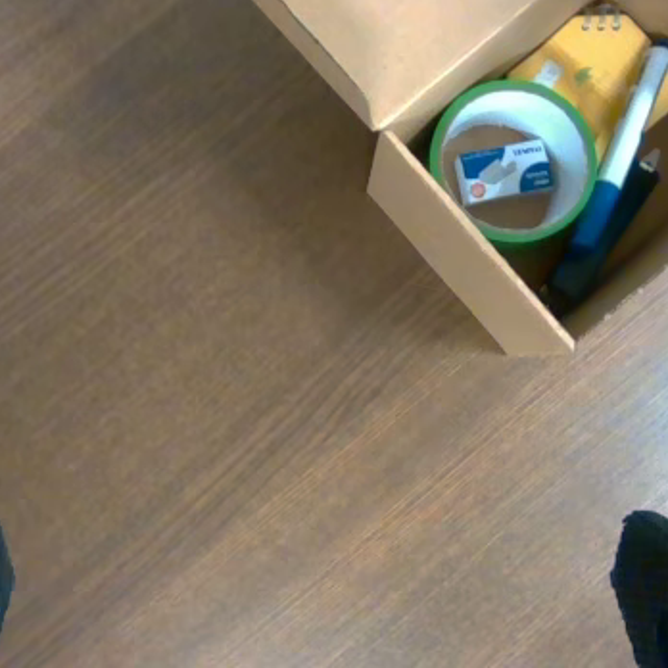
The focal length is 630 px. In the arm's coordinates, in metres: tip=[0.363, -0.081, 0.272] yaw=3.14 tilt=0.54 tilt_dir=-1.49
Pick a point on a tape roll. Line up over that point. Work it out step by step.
Tape roll: pixel (513, 104)
Where the gripper would land: (339, 420)
Gap right in the picture ~ 0.098 m
Gap up in the picture ~ 0.181 m
Picture right, in the arm's axes = (cos(yaw), sin(yaw)) = (cos(3.14), sin(3.14)) = (-1.000, 0.002)
Picture up, in the arm's axes = (-sin(yaw), cos(yaw)) = (-0.002, -1.000)
Move = gap right * picture right + gap up * picture up = 0.098 * (-1.000, 0.002) + 0.181 * (-0.002, -1.000) = (-0.098, -0.181) m
Goal = tip + move = (0.363, -0.081) + (-0.098, -0.181) = (0.265, -0.262) m
Length of the move = sqrt((-0.098)**2 + (-0.181)**2) = 0.206 m
Lined up already (within 0.02 m)? 0.206 >= 0.02, so no
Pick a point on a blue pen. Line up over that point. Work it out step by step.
Blue pen: pixel (628, 137)
Where the gripper would land: (339, 420)
Gap right in the picture ~ 0.157 m
Gap up in the picture ~ 0.158 m
Picture right, in the arm's axes = (cos(yaw), sin(yaw)) = (cos(3.14), sin(3.14)) = (-1.000, 0.002)
Picture up, in the arm's axes = (-sin(yaw), cos(yaw)) = (-0.002, -1.000)
Move = gap right * picture right + gap up * picture up = 0.157 * (-1.000, 0.002) + 0.158 * (-0.002, -1.000) = (-0.157, -0.158) m
Goal = tip + move = (0.363, -0.081) + (-0.157, -0.158) = (0.206, -0.239) m
Length of the move = sqrt((-0.157)**2 + (-0.158)**2) = 0.223 m
Lined up already (within 0.02 m)? 0.223 >= 0.02, so no
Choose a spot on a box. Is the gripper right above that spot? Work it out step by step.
Box: pixel (402, 41)
Where the gripper would land: (339, 420)
Gap right in the picture ~ 0.029 m
Gap up in the picture ~ 0.181 m
Picture right, in the arm's axes = (cos(yaw), sin(yaw)) = (cos(3.14), sin(3.14)) = (-1.000, 0.002)
Picture up, in the arm's axes = (-sin(yaw), cos(yaw)) = (-0.002, -1.000)
Move = gap right * picture right + gap up * picture up = 0.029 * (-1.000, 0.002) + 0.181 * (-0.002, -1.000) = (-0.029, -0.181) m
Goal = tip + move = (0.363, -0.081) + (-0.029, -0.181) = (0.334, -0.262) m
Length of the move = sqrt((-0.029)**2 + (-0.181)**2) = 0.183 m
Lined up (within 0.02 m)? 0.183 >= 0.02, so no
